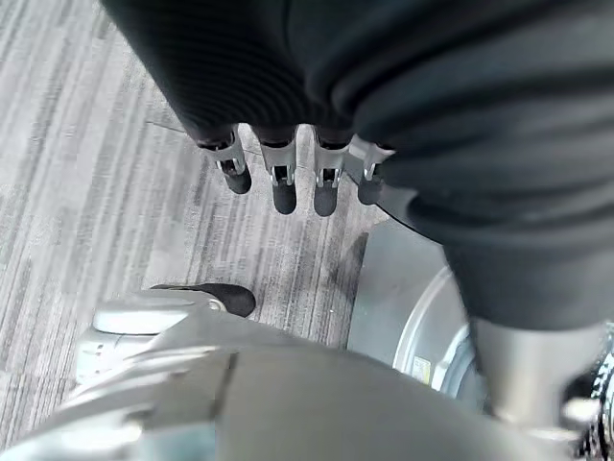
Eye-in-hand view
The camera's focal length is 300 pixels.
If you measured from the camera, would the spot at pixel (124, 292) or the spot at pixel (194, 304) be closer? the spot at pixel (194, 304)
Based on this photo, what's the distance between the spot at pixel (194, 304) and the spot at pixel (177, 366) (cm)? about 15.4cm
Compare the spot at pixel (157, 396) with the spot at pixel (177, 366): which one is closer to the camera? the spot at pixel (157, 396)
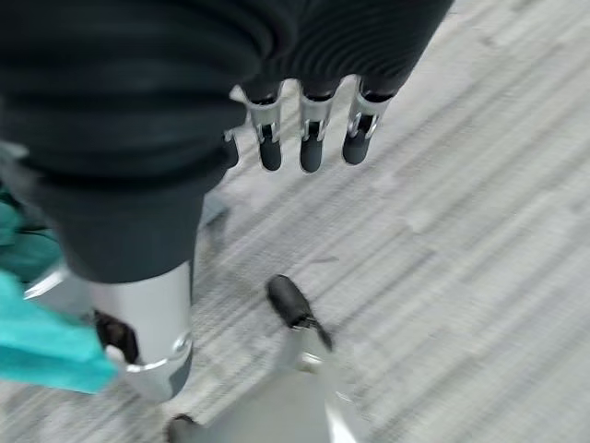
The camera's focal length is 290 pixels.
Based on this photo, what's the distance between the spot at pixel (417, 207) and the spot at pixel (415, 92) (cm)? about 26.6cm
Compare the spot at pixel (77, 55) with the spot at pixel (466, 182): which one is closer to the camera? the spot at pixel (77, 55)
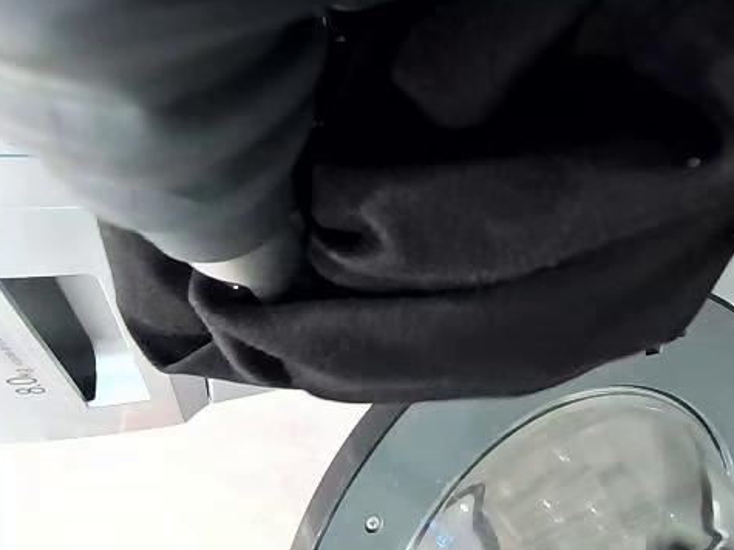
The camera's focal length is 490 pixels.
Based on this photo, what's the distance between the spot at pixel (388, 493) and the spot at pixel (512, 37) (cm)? about 24.4cm
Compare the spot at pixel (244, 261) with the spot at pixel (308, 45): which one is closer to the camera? the spot at pixel (308, 45)
